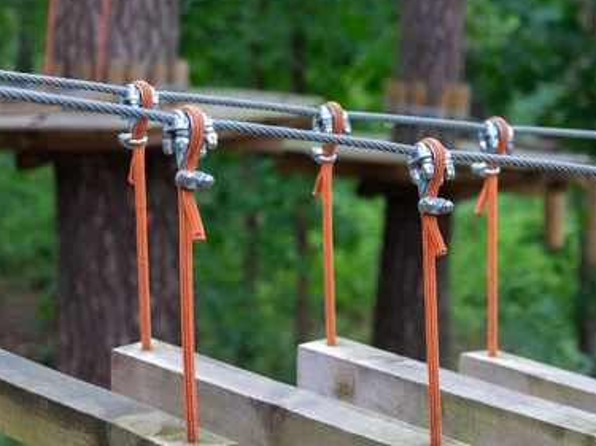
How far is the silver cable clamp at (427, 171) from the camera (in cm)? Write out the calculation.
Endpoints: (425, 139), (441, 215)
True span ≈ 8.9 cm
Span in pixels = √((441 − 425)² + (215 − 139)²) = 78 px
Focal length ≈ 2540 px
Depth = focal length × true span ÷ span in pixels = 2540 × 8.9 ÷ 78 = 289.8 cm
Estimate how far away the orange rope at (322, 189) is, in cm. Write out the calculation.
Endpoints: (331, 101), (331, 345)
True span ≈ 33.9 cm
Span in pixels = 345 − 101 = 244 px
Depth = focal length × true span ÷ span in pixels = 2540 × 33.9 ÷ 244 = 352.9 cm
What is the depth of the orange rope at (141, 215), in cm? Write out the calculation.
Endpoints: (144, 80), (142, 348)
True span ≈ 31.7 cm
Span in pixels = √((144 − 142)² + (348 − 80)²) = 268 px
Depth = focal length × true span ÷ span in pixels = 2540 × 31.7 ÷ 268 = 300.4 cm
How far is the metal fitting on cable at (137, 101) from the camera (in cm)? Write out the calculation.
Endpoints: (141, 81), (137, 145)
True span ≈ 7.7 cm
Span in pixels = √((141 − 137)² + (145 − 81)²) = 64 px
Depth = focal length × true span ÷ span in pixels = 2540 × 7.7 ÷ 64 = 305.6 cm
